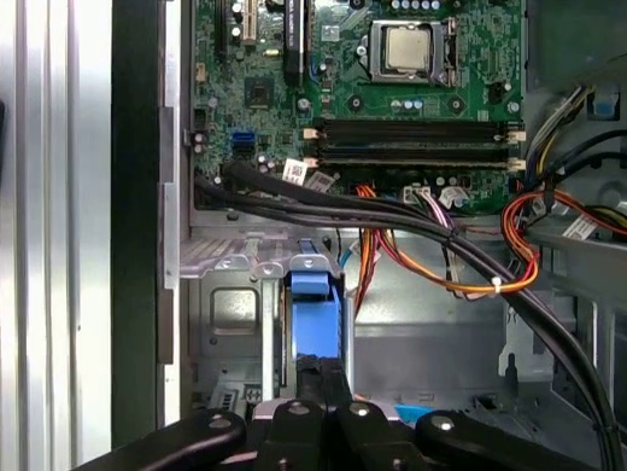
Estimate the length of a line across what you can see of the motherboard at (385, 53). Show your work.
Actual size ≈ 24.3 cm
Edge pixels: (194, 53), (522, 53)
Size in the image = 522 - 194 = 328 px
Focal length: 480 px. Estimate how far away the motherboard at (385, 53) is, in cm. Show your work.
Depth = focal length × actual size / size in the image = 480 × 24.3 / 328 = 35.6 cm
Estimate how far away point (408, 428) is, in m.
0.110
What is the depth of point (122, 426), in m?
0.192
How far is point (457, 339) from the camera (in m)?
0.369
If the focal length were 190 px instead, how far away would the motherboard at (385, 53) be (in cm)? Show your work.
Depth = focal length × actual size / size in the image = 190 × 24.3 / 328 = 14.1 cm
